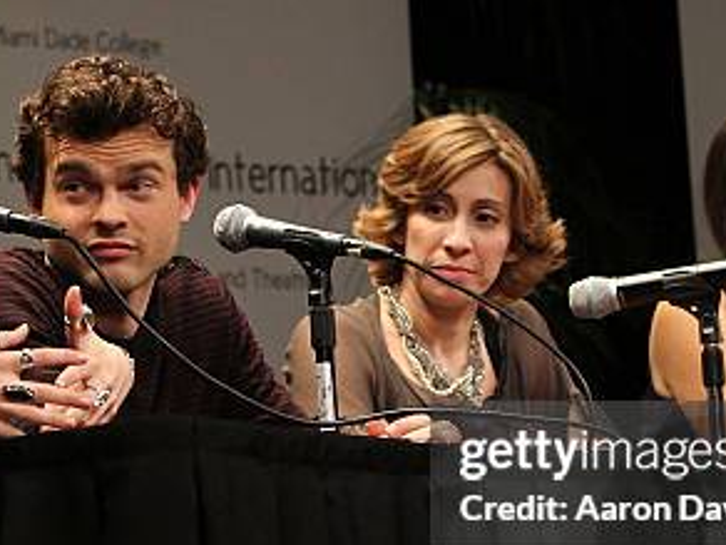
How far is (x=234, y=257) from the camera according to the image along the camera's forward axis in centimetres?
1156

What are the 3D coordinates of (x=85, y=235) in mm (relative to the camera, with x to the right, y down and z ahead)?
(-373, -50, 7313)

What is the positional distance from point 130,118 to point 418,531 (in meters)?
2.09

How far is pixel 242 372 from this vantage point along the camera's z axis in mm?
7713

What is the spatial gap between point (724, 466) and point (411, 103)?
6.28 m

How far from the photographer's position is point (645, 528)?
18.9ft

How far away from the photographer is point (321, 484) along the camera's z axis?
5.26m

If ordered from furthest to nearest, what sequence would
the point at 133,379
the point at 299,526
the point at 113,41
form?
the point at 113,41 → the point at 133,379 → the point at 299,526

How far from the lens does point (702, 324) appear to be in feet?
21.9

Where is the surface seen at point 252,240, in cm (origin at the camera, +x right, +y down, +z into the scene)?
(-13, -4, 650)

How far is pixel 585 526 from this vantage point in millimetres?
5658

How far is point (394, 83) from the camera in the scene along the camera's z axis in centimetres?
1220

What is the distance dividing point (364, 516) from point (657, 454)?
647 mm

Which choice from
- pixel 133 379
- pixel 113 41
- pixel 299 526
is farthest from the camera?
pixel 113 41

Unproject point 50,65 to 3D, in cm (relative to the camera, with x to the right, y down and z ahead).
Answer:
(-64, -42, 1113)

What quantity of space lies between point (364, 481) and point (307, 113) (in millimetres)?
6566

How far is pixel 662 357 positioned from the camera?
8803 millimetres

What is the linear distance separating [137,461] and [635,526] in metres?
0.89

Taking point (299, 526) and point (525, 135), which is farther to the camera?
point (525, 135)

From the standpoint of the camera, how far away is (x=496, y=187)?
8.77 metres

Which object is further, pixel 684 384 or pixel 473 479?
pixel 684 384

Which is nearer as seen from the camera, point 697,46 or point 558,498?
point 558,498

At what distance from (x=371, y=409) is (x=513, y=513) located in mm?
2897
